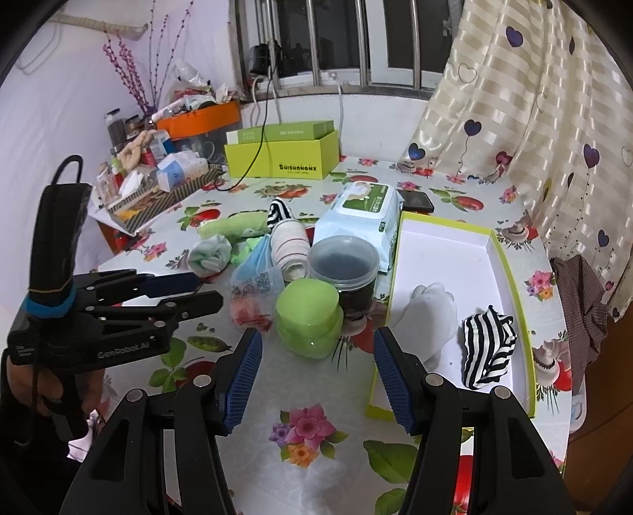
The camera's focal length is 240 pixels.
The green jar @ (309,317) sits 0.182 meters from the camera.
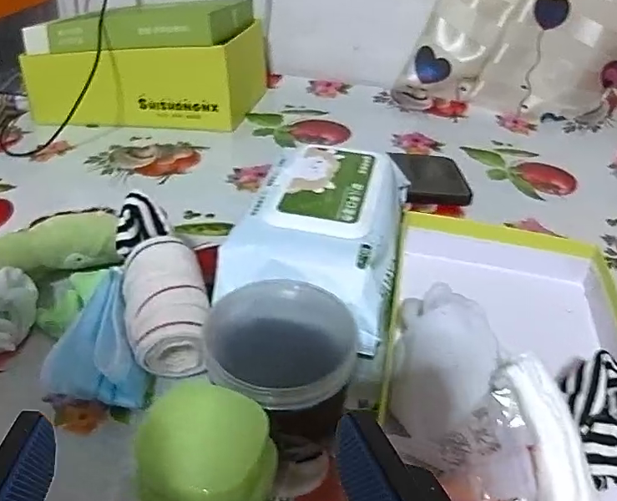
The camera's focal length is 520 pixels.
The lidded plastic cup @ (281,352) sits 0.220 meters from the camera.
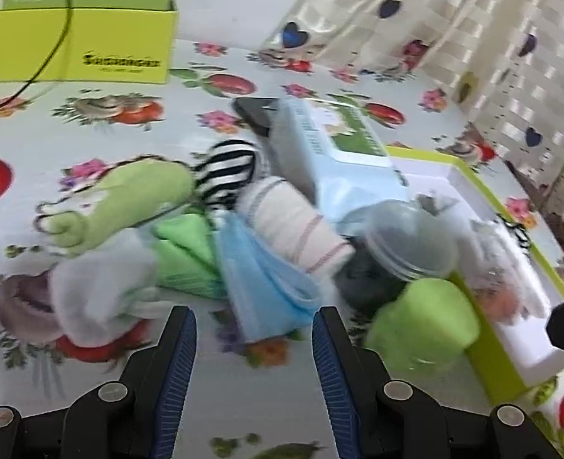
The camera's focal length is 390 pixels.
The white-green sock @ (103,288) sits 0.172 meters from the camera.
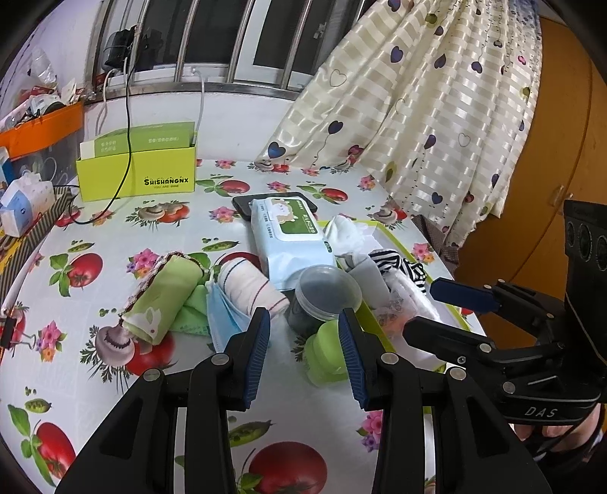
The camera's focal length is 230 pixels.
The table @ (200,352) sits 0.207 meters from the camera.
